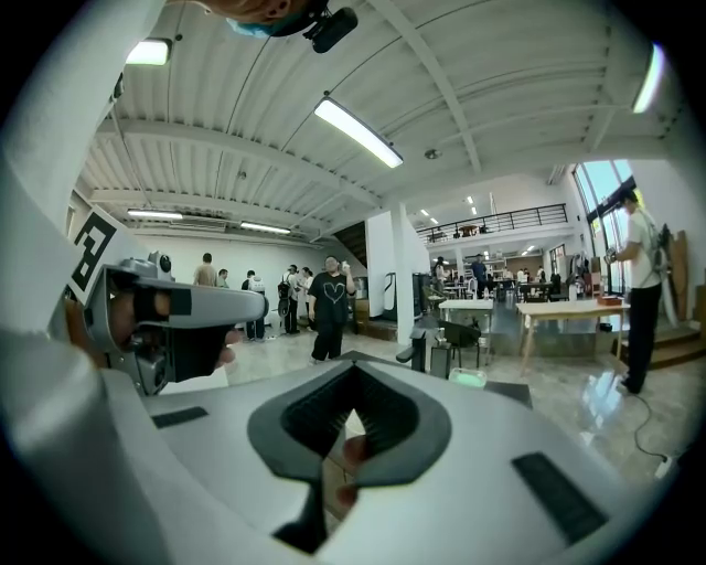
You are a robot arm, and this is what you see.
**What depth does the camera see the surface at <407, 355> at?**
Around 48.7cm

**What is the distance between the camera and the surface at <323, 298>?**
Around 186.2cm

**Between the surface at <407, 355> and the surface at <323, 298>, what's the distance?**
Around 147.1cm

